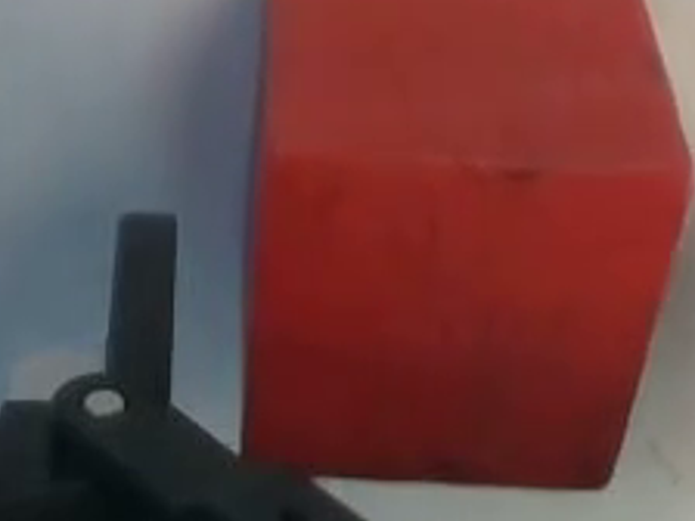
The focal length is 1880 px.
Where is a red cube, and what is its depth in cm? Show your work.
Location: (470, 196)
Opposite edges: (256, 205), (677, 233)
Size in the image = √((677 - 256)² + (233 - 205)²) = 422 px
True size ≈ 4.9 cm
Depth = focal length · true size / size in the image = 1880 · 4.9 / 422 = 21.8 cm
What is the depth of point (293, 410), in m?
0.237
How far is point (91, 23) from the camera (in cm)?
25.6
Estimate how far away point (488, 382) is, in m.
0.234
